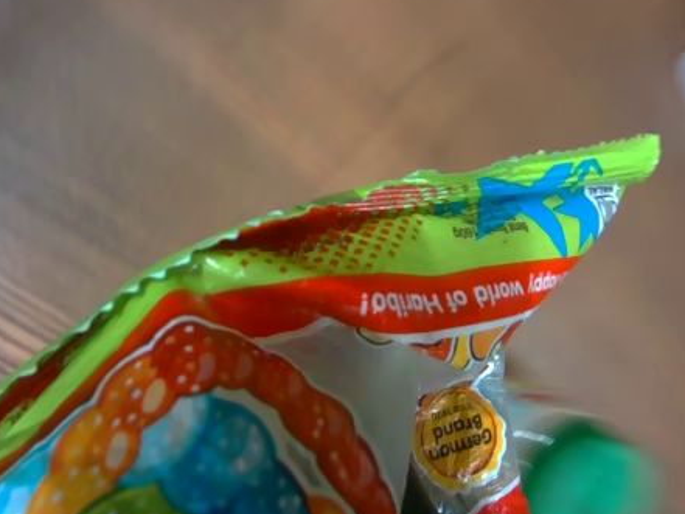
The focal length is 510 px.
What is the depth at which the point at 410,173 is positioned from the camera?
279 millimetres

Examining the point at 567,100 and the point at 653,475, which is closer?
the point at 567,100

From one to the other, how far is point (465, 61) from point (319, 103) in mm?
88

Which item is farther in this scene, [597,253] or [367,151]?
[597,253]

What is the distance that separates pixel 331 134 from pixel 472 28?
0.327 feet

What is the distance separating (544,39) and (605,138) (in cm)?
7.6

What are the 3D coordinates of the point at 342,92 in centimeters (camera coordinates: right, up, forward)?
(0.0, 8.4, 25.9)

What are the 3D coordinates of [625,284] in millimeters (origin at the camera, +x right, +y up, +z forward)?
(195, -19, 346)

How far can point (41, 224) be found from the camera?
22.6 cm

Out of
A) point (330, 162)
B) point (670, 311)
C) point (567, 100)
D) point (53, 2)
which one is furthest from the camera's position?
point (670, 311)

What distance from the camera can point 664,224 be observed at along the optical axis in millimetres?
347

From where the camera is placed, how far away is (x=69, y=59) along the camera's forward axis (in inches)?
8.59

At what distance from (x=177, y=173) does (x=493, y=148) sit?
0.176 metres

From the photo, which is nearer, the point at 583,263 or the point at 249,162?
the point at 249,162

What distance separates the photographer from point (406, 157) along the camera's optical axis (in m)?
0.277

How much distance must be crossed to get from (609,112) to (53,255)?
0.325 m

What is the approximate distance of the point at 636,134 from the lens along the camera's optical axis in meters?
0.324

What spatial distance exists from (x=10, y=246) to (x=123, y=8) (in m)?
0.117

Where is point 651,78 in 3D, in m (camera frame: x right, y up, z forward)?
(0.198, 0.115, 0.320)

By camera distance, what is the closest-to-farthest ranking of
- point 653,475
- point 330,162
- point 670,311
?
1. point 330,162
2. point 670,311
3. point 653,475

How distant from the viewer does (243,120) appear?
246 millimetres

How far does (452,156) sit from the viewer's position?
0.937 ft

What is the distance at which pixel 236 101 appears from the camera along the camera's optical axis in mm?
243
